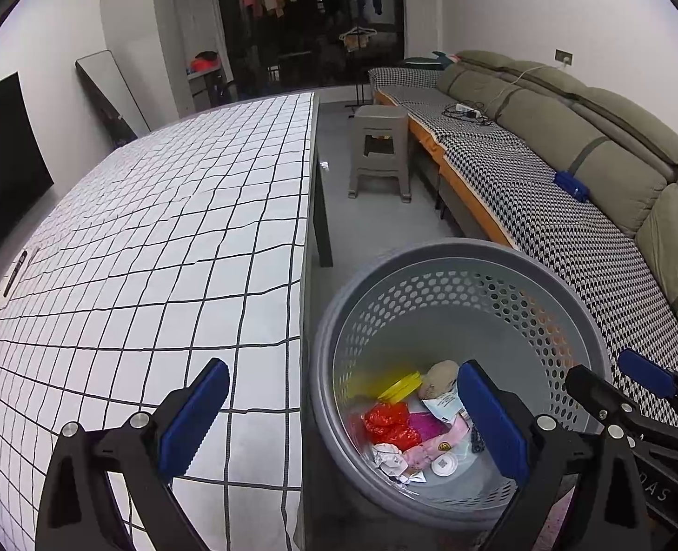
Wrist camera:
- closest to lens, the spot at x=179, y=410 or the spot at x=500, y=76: The spot at x=179, y=410
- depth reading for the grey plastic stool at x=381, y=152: 1533mm
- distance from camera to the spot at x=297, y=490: 116mm
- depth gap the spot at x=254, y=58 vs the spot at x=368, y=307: 2399mm
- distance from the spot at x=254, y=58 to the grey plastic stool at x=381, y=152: 2629mm
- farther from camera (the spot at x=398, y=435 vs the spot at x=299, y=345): The spot at x=398, y=435
